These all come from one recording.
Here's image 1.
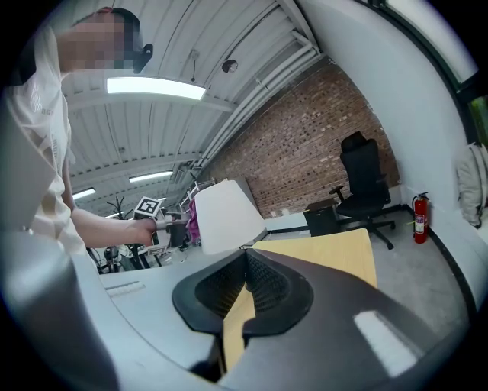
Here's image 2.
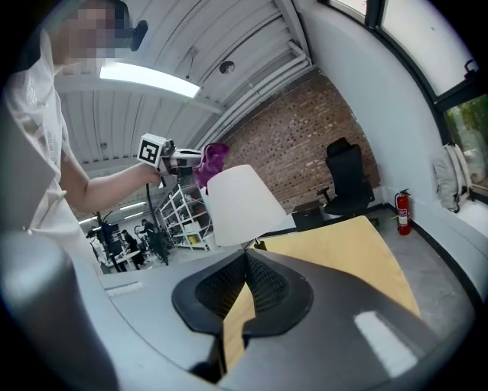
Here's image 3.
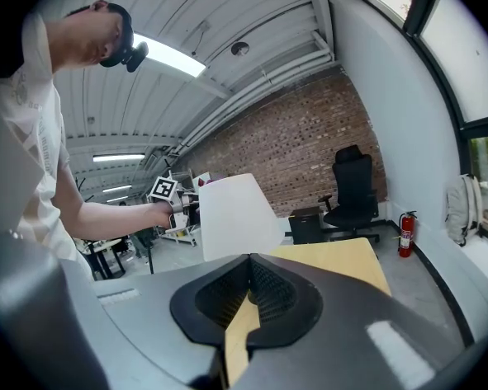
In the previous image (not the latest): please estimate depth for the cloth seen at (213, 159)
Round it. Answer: Estimated at 0.3 m.
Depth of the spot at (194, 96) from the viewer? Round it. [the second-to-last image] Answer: About 1.2 m.
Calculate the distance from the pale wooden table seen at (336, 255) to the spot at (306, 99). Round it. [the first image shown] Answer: Around 2.1 m.
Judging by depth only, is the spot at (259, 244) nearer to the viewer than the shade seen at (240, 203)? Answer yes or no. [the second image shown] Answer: No.
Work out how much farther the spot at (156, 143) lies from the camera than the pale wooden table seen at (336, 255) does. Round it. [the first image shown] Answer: The spot at (156, 143) is farther by 1.8 m.
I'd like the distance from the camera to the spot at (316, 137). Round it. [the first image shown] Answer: 1.5 m.
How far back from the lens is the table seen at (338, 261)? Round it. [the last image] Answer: It's 0.3 m away.
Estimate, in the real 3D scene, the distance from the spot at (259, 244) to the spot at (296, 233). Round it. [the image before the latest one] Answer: 0.3 m
